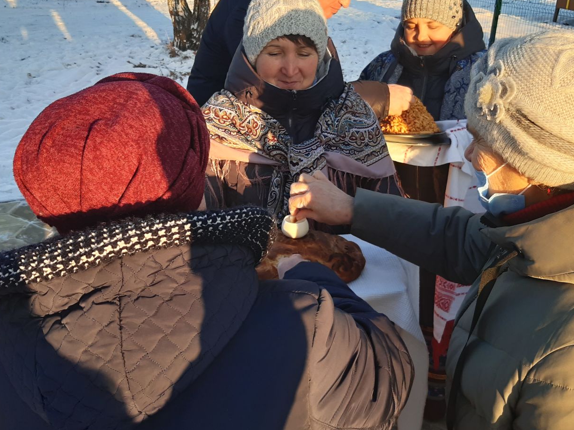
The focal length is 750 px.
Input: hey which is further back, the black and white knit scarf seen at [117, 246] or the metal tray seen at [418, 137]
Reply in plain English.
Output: Comparing how far the black and white knit scarf seen at [117, 246] and the metal tray seen at [418, 137] are from the camera, the farther is the metal tray.
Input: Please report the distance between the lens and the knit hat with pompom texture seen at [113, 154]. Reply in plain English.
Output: In this image, the depth of the knit hat with pompom texture seen at [113, 154] is roughly 87.8 centimeters.
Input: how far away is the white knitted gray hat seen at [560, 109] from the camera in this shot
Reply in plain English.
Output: From the look of it, the white knitted gray hat seen at [560, 109] is 99.8 centimeters from the camera.
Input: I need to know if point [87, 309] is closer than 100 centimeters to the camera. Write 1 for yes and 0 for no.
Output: 1
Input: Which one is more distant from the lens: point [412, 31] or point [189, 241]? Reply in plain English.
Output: Ranking point [412, 31] and point [189, 241] by depth, the farther comes out as point [412, 31].
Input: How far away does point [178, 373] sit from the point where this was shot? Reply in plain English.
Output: The camera sees point [178, 373] at a depth of 85.3 centimeters.
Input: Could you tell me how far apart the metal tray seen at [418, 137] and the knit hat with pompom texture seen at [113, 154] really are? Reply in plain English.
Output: The straight-line distance between the metal tray seen at [418, 137] and the knit hat with pompom texture seen at [113, 154] is 118.4 centimeters.
